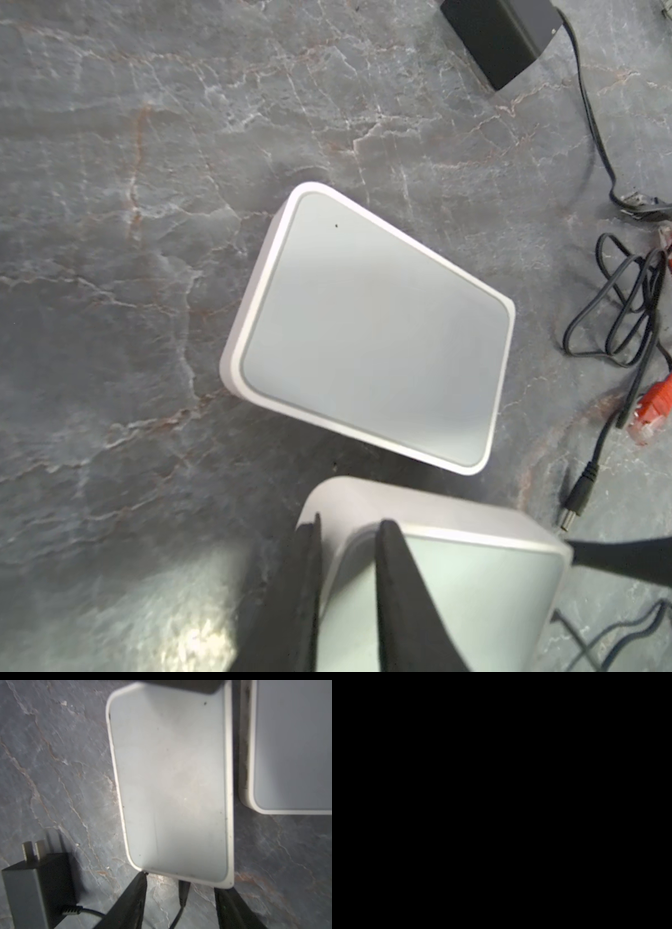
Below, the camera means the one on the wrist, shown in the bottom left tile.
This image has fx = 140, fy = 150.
Identify whether the black adapter at (37, 886) is left or right of the gripper in the image.
left
Relative move from jaws to the black barrel plug at (184, 889) (m)? No need to be exact.
right 0.00, down 0.02, forward 0.01
Find the distance between the black adapter at (37, 886) and the camera. [m] No need to be exact. Leave out the unit.
0.11
